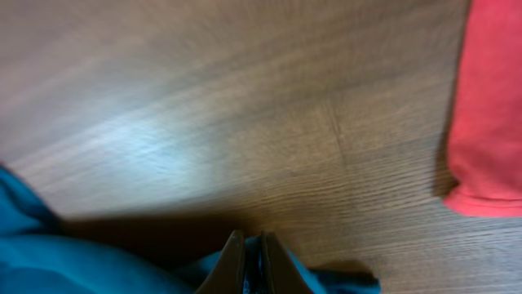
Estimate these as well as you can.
Given the gripper's current pointing direction, how far ahead of the fingertips is the red cloth @ column 484, row 148, in millimeters? Roughly is fine. Number only.
98
Determine the left-right offset of the red cloth @ column 484, row 148 from the fingertips. Measure in millimeters. Roughly is fine.
right: 161
